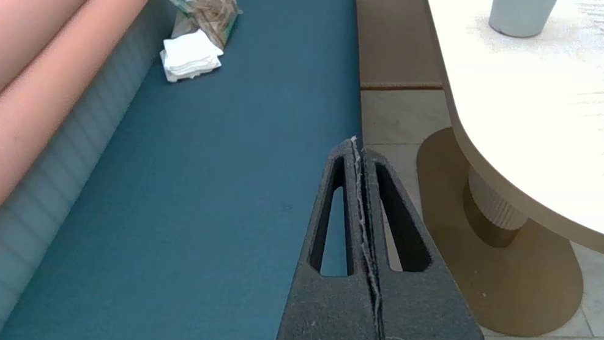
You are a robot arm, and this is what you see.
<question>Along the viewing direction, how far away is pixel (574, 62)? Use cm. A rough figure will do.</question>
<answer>The depth is 41 cm.</answer>
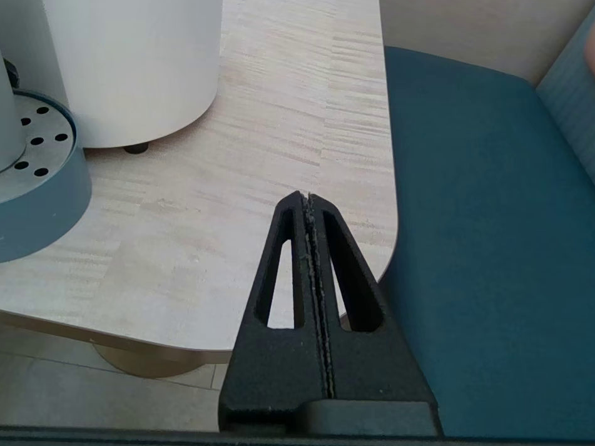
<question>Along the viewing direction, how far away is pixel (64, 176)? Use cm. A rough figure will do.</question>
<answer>The depth is 23 cm.</answer>
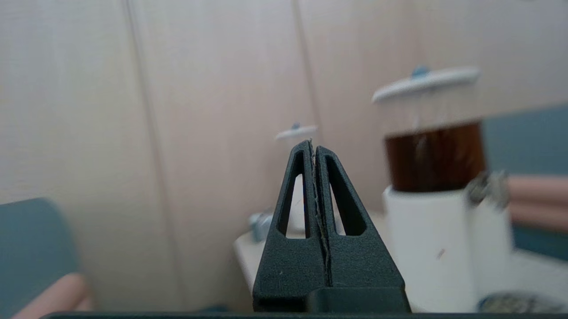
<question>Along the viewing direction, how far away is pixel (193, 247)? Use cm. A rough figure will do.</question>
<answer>The depth is 137 cm.</answer>
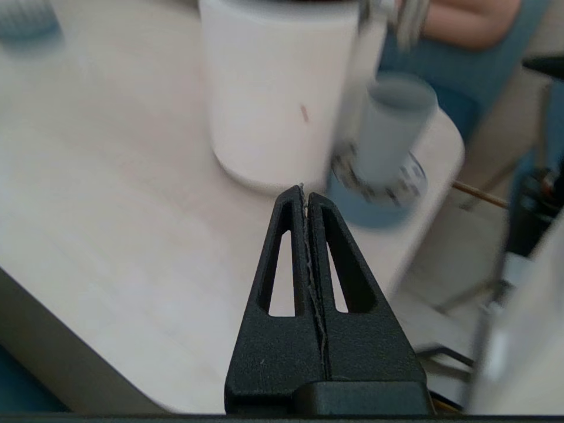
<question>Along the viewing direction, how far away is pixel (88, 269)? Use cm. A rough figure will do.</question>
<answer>The depth is 43 cm.</answer>
